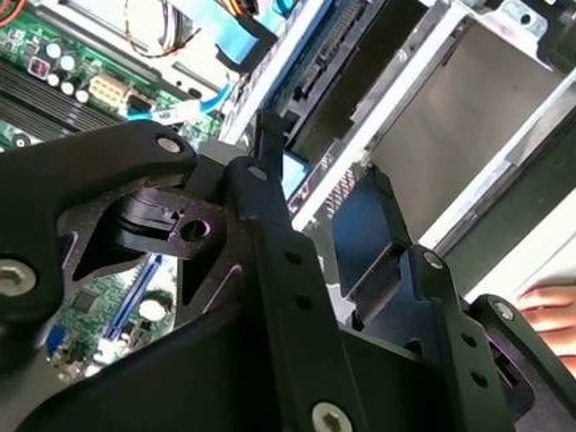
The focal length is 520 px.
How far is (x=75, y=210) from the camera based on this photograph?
0.275 feet

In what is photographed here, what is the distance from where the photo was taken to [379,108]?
7.02 inches

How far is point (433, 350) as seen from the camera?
9.3cm

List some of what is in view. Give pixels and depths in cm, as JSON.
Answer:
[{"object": "disk", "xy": [321, 31], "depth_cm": 17.1}]

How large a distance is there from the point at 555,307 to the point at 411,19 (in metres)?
0.32

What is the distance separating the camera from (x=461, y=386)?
0.271ft

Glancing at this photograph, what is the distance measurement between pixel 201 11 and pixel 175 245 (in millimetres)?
62

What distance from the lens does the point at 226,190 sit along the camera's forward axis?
0.11m

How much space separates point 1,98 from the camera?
0.31 m

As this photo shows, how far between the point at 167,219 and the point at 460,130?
7.07 inches

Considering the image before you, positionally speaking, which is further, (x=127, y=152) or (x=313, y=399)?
(x=127, y=152)

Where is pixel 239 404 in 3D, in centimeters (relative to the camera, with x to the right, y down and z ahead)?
(-0.6, 2.5, 6.9)

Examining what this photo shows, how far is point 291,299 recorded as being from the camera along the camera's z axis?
3.21 inches

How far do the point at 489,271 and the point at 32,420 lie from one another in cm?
16.6

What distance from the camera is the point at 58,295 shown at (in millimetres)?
67

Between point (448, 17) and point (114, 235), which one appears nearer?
point (114, 235)

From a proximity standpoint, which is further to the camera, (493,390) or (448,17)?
(448,17)

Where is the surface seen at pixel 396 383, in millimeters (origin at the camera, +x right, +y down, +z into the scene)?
(18, 27, 86)
